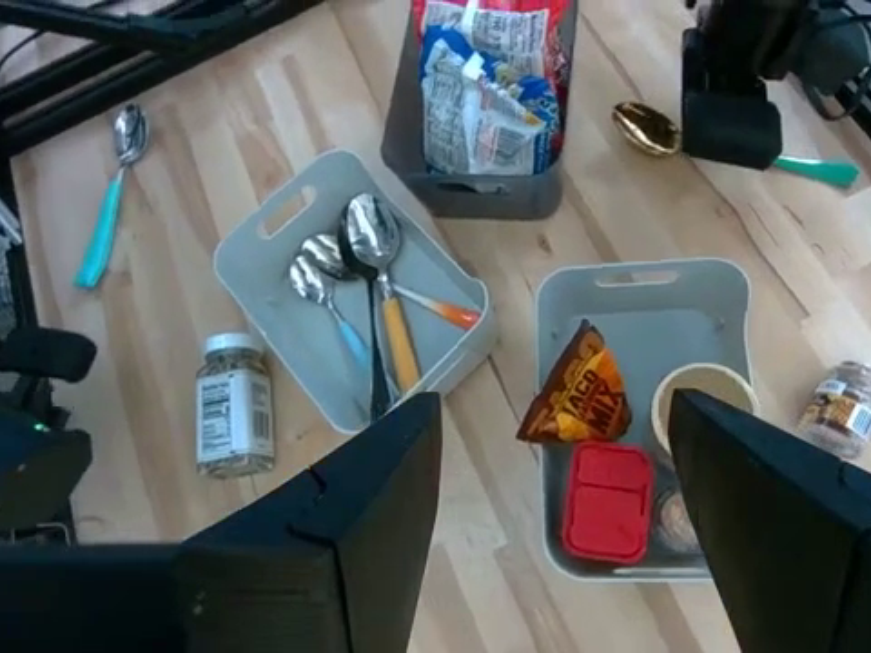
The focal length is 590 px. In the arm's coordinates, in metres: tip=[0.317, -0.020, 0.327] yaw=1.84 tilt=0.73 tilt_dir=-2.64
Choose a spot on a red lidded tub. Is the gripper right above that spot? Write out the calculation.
Red lidded tub: at (605, 503)
Going straight down, the gripper lands at: (617, 501)
Gap right in the picture ≈ -0.007 m
Gap up in the picture ≈ -0.001 m
Picture right, in the arm's axes = (cos(yaw), sin(yaw)) = (cos(1.84), sin(1.84)) = (-0.266, 0.964)
Picture up, in the arm's axes = (-sin(yaw), cos(yaw)) = (-0.964, -0.266)
Move = gap right × picture right + gap up × picture up = -0.007 × (-0.266, 0.964) + (-0.001) × (-0.964, -0.266) = (0.003, -0.006) m
Goal = tip + move = (0.317, -0.020) + (0.003, -0.006) = (0.320, -0.026) m
Distance to move = √(0.003² + (-0.006)²) = 0.007 m
Lined up (within 0.02 m)? 0.007 < 0.02, so yes
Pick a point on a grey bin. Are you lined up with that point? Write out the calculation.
Grey bin: at (634, 298)
Going straight down, the gripper lands at: (617, 501)
Gap right in the picture ≈ 0.019 m
Gap up in the picture ≈ 0.146 m
Picture right, in the arm's axes = (cos(yaw), sin(yaw)) = (cos(1.84), sin(1.84)) = (-0.266, 0.964)
Picture up, in the arm's axes = (-sin(yaw), cos(yaw)) = (-0.964, -0.266)
Move = gap right × picture right + gap up × picture up = 0.019 × (-0.266, 0.964) + 0.146 × (-0.964, -0.266) = (-0.146, -0.021) m
Goal = tip + move = (0.317, -0.020) + (-0.146, -0.021) = (0.171, -0.041) m
Distance to move = √((-0.146)² + (-0.021)²) = 0.148 m
Lined up (within 0.02 m)? 0.148 ≥ 0.02, so no
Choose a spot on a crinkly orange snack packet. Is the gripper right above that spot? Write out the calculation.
Crinkly orange snack packet: at (574, 392)
Going straight down, the gripper lands at: (617, 501)
Gap right in the picture ≈ -0.023 m
Gap up in the picture ≈ 0.066 m
Picture right, in the arm's axes = (cos(yaw), sin(yaw)) = (cos(1.84), sin(1.84)) = (-0.266, 0.964)
Picture up, in the arm's axes = (-sin(yaw), cos(yaw)) = (-0.964, -0.266)
Move = gap right × picture right + gap up × picture up = -0.023 × (-0.266, 0.964) + 0.066 × (-0.964, -0.266) = (-0.058, -0.040) m
Goal = tip + move = (0.317, -0.020) + (-0.058, -0.040) = (0.259, -0.060) m
Distance to move = √((-0.058)² + (-0.040)²) = 0.070 m
Lined up (within 0.02 m)? 0.070 ≥ 0.02, so no
